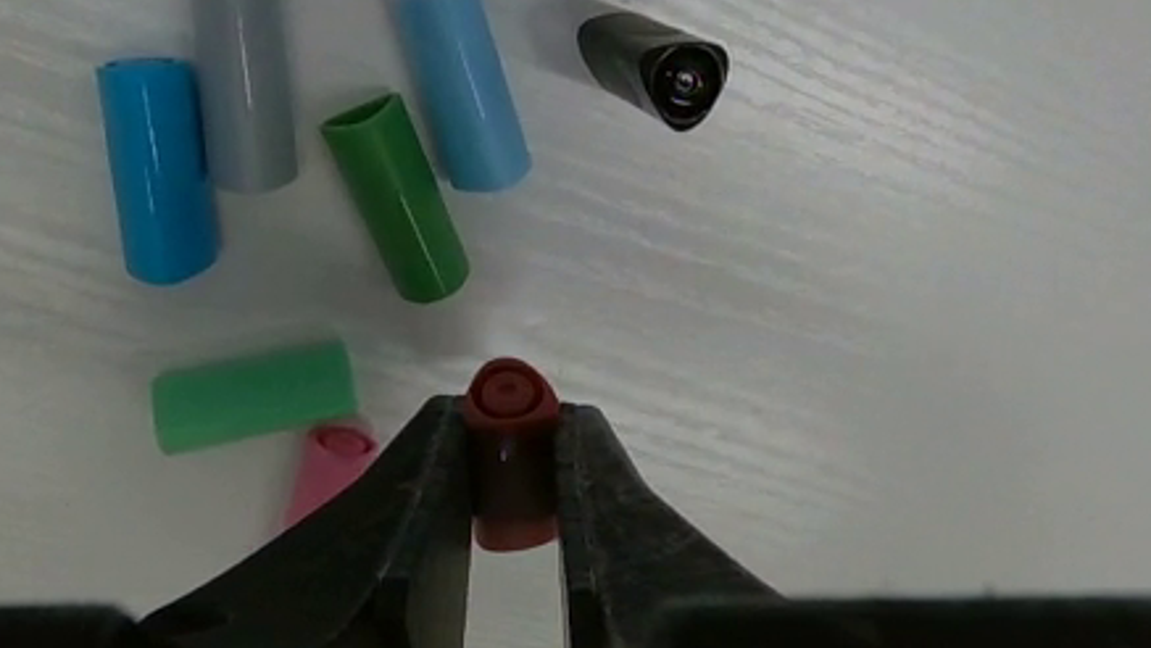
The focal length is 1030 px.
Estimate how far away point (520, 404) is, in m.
0.141
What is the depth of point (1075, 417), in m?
0.211
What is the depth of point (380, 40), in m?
0.149
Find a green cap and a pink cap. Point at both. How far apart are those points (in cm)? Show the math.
Green cap: at (375, 146), depth ≈ 14.7 cm
Pink cap: at (341, 451), depth ≈ 16.9 cm
Difference across the image ≈ 4.8 cm
Depth difference = 16.9 - 14.7 = 2.2 cm
Straight-line distance = √(difference across the image² + depth difference²) = √(4.8² + 2.2²) = 5.3 cm
